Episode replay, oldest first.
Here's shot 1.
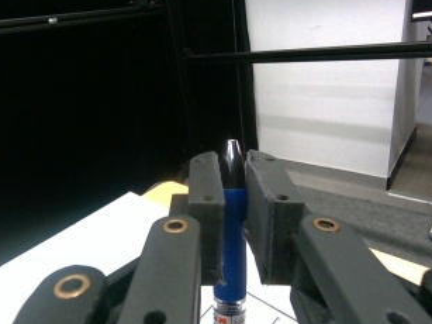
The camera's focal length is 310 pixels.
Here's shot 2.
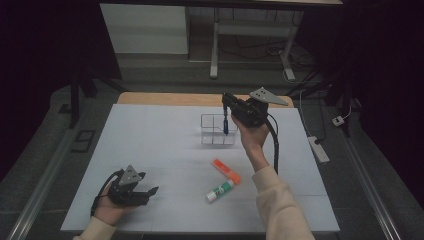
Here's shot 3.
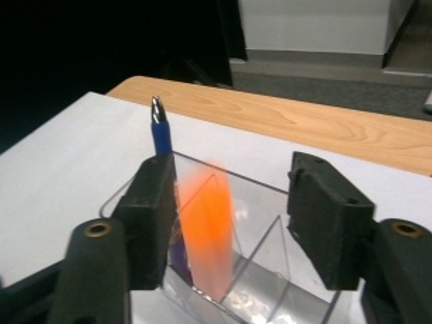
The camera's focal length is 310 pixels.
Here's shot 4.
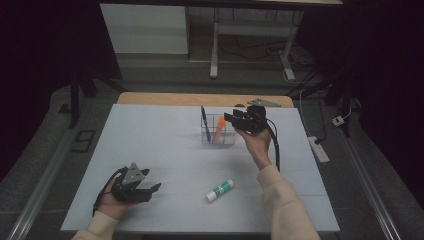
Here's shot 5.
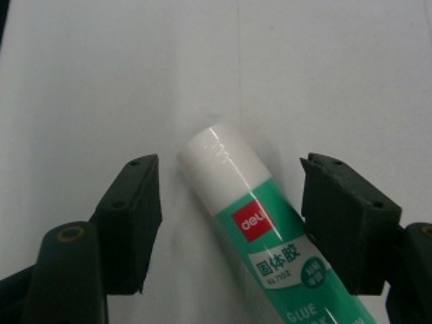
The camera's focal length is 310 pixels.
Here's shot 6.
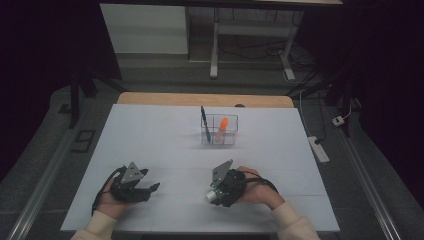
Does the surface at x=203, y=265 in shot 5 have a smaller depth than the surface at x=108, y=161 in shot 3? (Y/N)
Y
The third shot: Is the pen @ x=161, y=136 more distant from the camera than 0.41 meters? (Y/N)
N
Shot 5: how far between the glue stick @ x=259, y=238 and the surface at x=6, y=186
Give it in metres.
0.10
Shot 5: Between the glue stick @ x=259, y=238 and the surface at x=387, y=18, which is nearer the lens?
glue stick @ x=259, y=238
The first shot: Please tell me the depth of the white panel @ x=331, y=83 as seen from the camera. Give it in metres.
1.54
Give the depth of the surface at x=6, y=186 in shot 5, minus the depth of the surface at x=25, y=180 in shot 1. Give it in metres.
-0.91
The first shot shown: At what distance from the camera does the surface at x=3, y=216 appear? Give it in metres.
0.99
